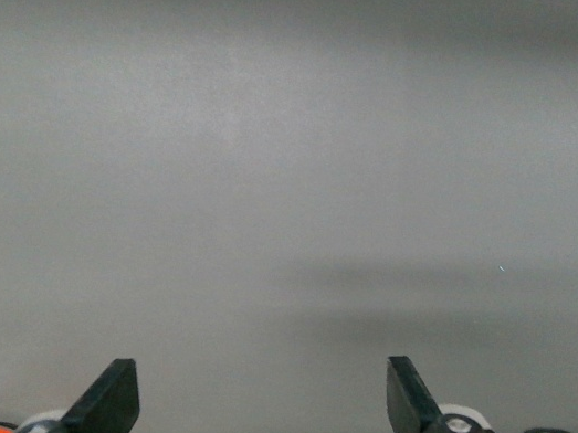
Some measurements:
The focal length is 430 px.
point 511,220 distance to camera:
0.539 m
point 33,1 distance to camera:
0.524 m
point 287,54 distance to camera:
0.523 m
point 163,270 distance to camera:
0.558 m
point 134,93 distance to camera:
0.532 m
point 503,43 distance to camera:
0.515 m
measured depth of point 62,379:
0.580 m
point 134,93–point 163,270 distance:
0.226 m
